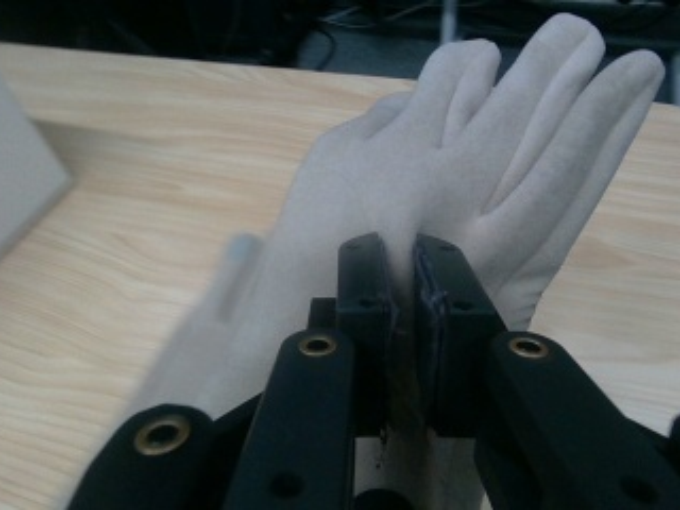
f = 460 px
The camera is separated from point (160,35) by 58.0 in.
The nearer to the camera, of point (54,268) and point (241,105), is point (54,268).
From the lens, point (302,130) is about 16.1 in away.
The distance from the camera to point (260,54) is 64.0 in.
Of point (625,239) and point (266,105), the lower depth value goes to point (625,239).
Point (160,35) lies at a distance from point (302,130) of about 52.4 in.
